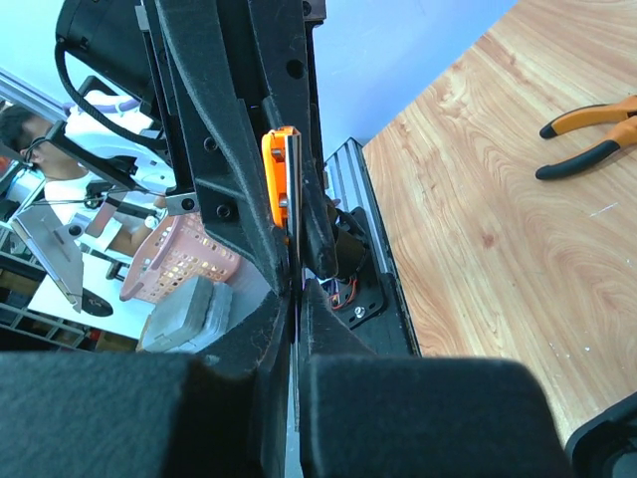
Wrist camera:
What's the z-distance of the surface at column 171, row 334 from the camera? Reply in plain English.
That's 0.720 meters.

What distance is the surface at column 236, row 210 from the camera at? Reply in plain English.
Estimated at 0.173 meters.

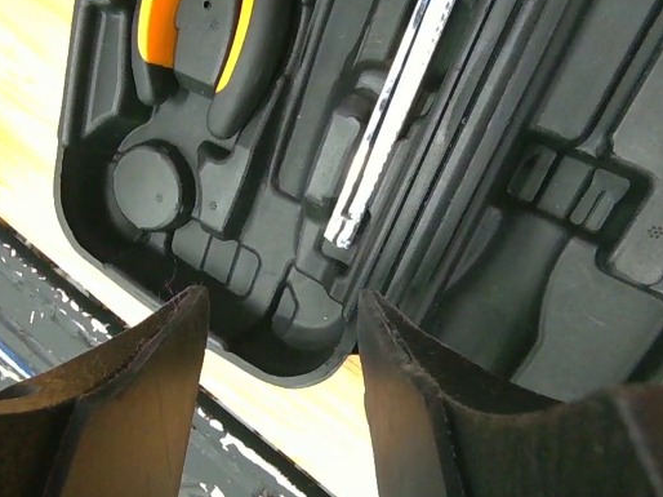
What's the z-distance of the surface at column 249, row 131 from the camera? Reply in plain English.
That's 0.180 meters.

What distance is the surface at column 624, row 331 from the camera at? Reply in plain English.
Estimated at 0.147 meters.

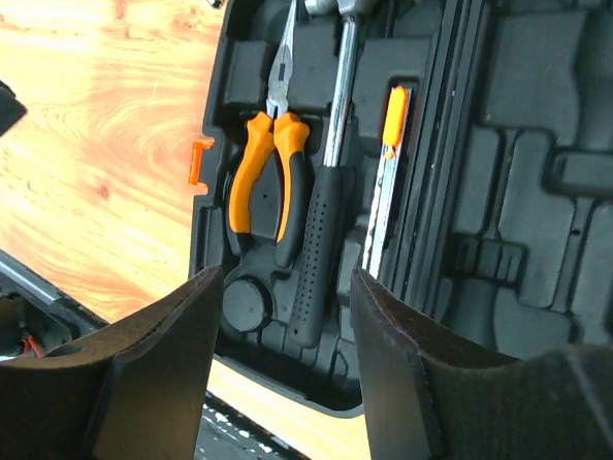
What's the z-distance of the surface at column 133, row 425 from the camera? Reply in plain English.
That's 0.071 meters.

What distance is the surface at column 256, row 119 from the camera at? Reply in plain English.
Estimated at 0.251 meters.

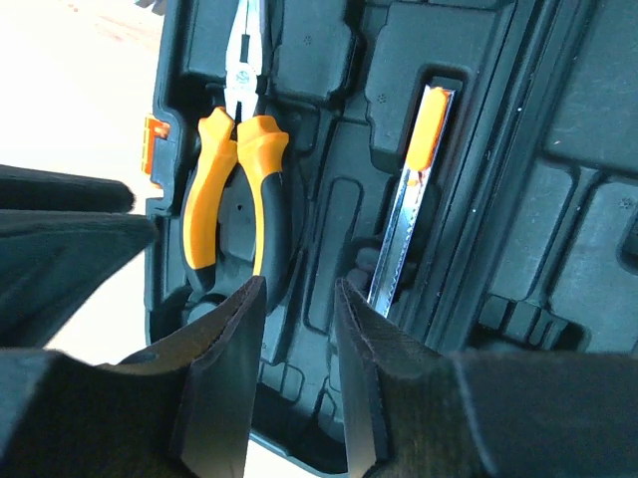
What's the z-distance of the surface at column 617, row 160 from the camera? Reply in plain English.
That's 0.126 meters.

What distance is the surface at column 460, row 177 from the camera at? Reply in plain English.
Estimated at 0.133 meters.

